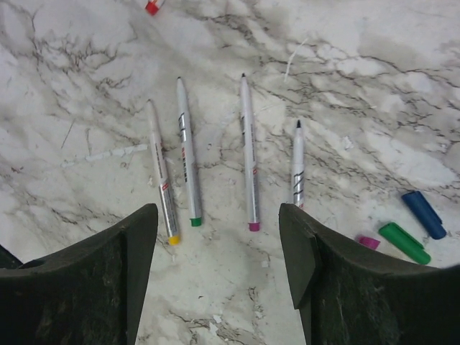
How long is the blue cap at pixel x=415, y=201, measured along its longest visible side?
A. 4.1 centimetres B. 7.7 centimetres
A
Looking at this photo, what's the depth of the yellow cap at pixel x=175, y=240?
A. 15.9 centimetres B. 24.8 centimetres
B
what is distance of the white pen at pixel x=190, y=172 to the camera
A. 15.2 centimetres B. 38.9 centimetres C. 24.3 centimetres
C
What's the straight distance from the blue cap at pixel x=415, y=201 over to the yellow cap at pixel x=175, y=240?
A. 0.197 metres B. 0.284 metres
A
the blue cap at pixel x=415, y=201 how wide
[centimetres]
1.3 centimetres
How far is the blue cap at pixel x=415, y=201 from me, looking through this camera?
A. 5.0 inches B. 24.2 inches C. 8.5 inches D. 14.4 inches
C
